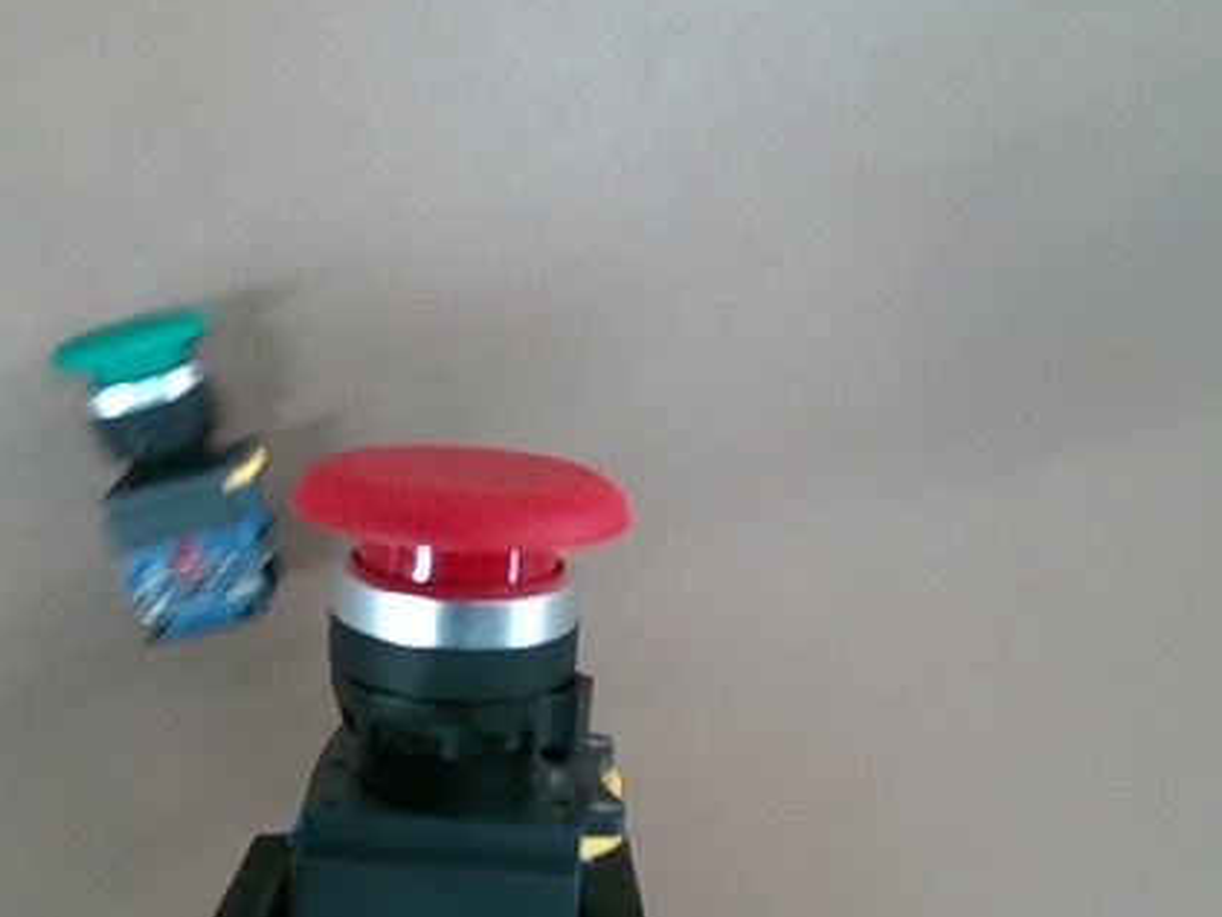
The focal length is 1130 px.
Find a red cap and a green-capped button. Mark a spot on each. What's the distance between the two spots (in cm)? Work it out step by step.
Red cap: at (451, 520), depth ≈ 12.2 cm
Green-capped button: at (140, 346), depth ≈ 26.6 cm
Difference in the image plane ≈ 8.9 cm
Depth difference = 26.6 - 12.2 = 14.4 cm
Total distance = sqrt(difference in the image plane^2 + depth difference^2) = sqrt(8.9^2 + 14.4^2) = 16.9 cm
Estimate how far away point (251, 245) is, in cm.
29.0
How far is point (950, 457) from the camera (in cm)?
31.1
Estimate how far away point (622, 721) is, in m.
0.33
